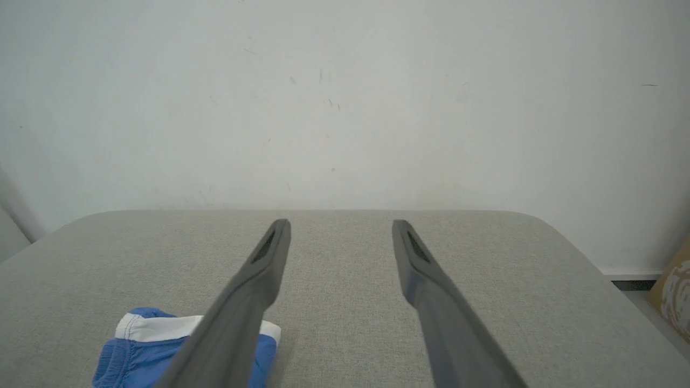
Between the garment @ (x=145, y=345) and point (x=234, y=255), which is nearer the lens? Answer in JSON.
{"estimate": "garment @ (x=145, y=345)"}
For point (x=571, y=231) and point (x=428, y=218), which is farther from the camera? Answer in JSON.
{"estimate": "point (x=571, y=231)"}
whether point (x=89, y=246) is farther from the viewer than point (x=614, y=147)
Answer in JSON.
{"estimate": false}
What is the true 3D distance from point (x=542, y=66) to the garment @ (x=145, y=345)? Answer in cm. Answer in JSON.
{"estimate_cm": 74.7}
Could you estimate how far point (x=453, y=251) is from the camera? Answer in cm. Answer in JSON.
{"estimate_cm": 41.1}
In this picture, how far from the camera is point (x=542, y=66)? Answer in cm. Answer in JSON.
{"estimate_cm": 50.7}
